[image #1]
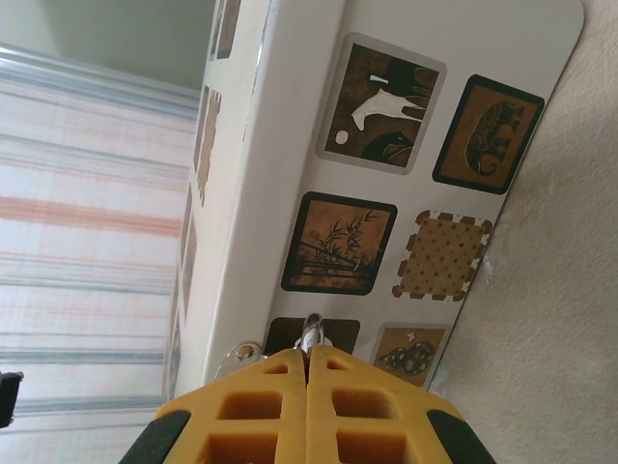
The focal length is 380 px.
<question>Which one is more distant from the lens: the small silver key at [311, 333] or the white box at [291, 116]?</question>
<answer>The small silver key</answer>
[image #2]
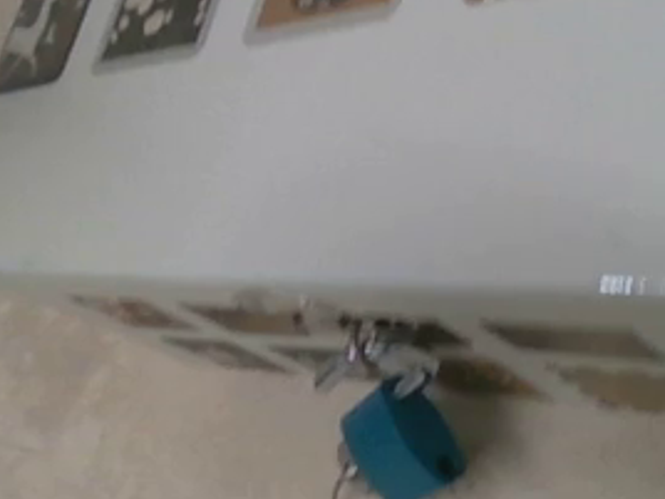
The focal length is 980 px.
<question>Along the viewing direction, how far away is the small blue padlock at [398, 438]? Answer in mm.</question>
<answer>201 millimetres</answer>
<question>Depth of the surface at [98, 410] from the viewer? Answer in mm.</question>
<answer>310 millimetres</answer>
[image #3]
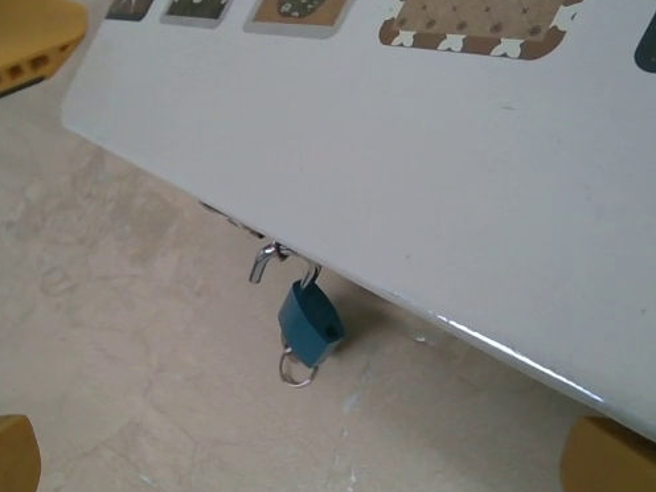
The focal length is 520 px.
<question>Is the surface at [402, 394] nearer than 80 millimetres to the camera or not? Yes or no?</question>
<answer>No</answer>
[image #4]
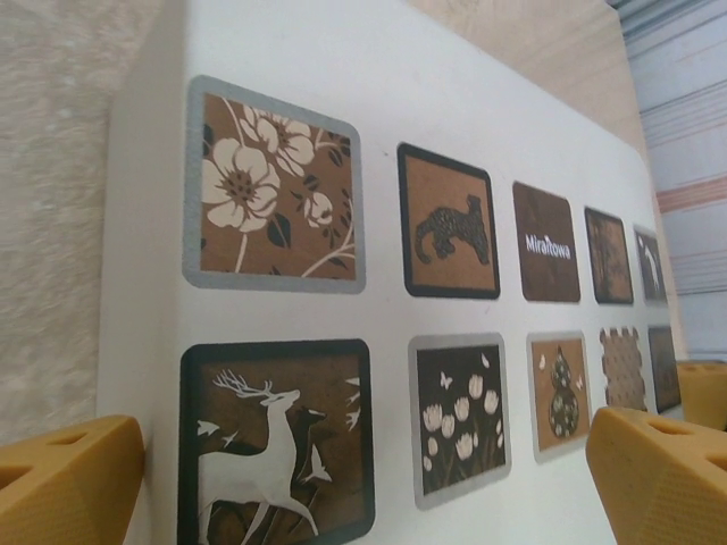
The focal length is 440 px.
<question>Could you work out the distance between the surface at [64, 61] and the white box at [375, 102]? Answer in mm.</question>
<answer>108 millimetres</answer>
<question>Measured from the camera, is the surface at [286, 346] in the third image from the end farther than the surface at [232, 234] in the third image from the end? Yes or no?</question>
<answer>Yes</answer>
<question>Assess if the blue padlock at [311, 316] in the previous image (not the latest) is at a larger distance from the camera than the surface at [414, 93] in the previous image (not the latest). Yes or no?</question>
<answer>Yes</answer>
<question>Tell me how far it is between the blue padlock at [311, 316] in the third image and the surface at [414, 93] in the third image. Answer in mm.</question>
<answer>88 millimetres</answer>
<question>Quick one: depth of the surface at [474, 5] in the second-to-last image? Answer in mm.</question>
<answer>105 millimetres</answer>
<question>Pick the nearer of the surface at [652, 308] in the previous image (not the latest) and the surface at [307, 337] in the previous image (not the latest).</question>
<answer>The surface at [652, 308] in the previous image (not the latest)</answer>
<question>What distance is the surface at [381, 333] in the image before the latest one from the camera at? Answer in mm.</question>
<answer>186 millimetres</answer>
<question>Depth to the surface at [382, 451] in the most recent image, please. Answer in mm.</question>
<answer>95 millimetres</answer>
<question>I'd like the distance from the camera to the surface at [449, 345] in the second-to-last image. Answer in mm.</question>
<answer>171 millimetres</answer>
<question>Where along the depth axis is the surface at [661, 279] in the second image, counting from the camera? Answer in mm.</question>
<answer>115 millimetres</answer>
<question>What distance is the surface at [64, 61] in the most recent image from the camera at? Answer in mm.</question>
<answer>142 millimetres</answer>
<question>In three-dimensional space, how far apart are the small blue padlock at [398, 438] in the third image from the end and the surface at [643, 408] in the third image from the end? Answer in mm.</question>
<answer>49 millimetres</answer>
